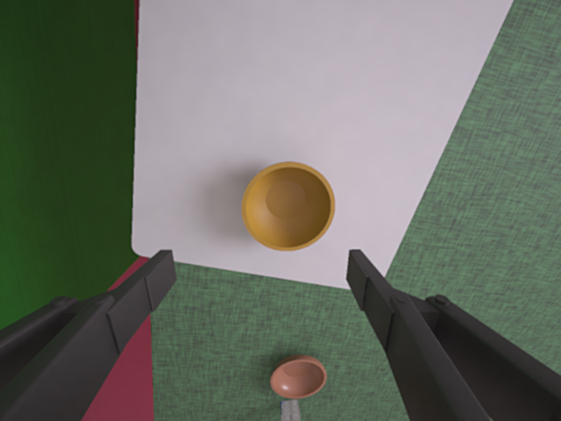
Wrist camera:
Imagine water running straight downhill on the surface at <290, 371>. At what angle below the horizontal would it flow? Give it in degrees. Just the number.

1

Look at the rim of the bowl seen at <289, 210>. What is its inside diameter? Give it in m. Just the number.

0.09

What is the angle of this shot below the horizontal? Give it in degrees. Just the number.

70

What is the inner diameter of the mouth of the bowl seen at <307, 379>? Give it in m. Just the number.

0.08

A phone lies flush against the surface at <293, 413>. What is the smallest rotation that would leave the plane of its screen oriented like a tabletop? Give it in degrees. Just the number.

90

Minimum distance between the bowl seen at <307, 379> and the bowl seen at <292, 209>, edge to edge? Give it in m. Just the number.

0.19

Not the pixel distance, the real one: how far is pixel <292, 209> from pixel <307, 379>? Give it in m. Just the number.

0.30

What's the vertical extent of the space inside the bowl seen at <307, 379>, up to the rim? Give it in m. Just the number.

0.02

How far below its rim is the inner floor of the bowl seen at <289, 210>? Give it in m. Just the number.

0.03

